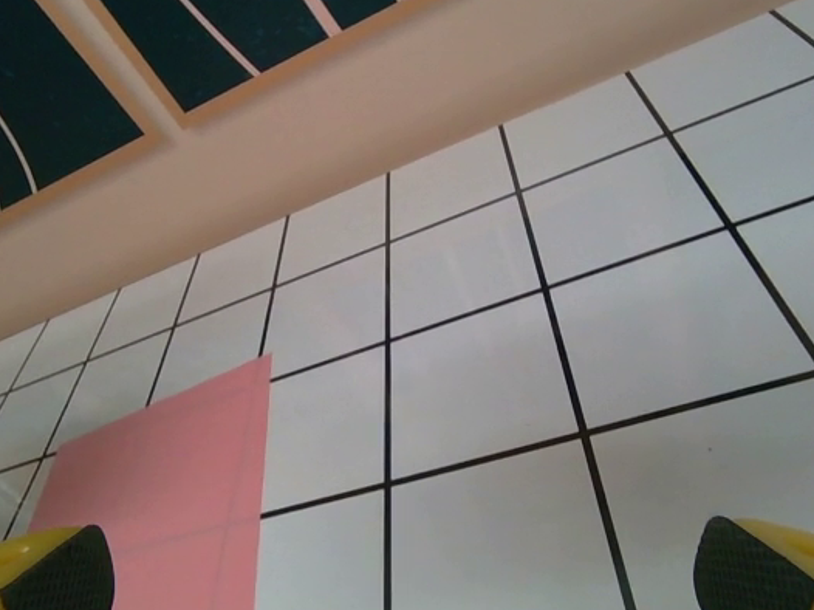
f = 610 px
From the end effector fingertips to the pink paper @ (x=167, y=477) it is 13.2 inches.
